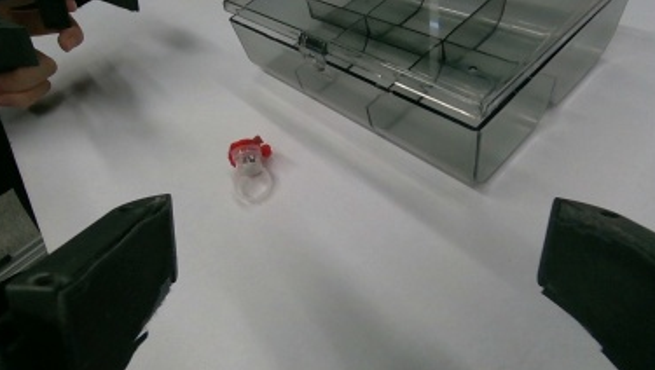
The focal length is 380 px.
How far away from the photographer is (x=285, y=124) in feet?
0.773

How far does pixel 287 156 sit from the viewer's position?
0.220 m

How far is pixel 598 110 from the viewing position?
0.186 metres

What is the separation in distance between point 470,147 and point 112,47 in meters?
0.367

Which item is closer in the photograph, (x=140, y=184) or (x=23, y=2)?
(x=140, y=184)

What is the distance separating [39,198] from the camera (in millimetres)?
253

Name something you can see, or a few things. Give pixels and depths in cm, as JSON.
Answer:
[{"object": "box", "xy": [437, 51], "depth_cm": 21.1}, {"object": "toy", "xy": [248, 164], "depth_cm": 20.5}]

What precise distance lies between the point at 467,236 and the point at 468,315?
0.034 m

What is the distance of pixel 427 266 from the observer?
16.1 centimetres

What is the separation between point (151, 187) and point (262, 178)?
0.247 ft

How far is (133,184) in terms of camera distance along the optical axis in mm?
238

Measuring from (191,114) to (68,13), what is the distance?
0.137 meters

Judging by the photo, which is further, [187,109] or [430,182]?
[187,109]

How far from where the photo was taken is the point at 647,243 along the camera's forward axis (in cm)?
6.7

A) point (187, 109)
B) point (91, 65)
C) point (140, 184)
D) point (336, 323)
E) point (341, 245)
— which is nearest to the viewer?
point (336, 323)

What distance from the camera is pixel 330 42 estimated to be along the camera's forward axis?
18.2 centimetres

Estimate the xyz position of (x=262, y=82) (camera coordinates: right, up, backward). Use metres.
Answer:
(-0.046, 0.073, -0.268)

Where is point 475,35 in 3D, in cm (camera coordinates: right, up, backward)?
(8.7, 8.8, -22.4)
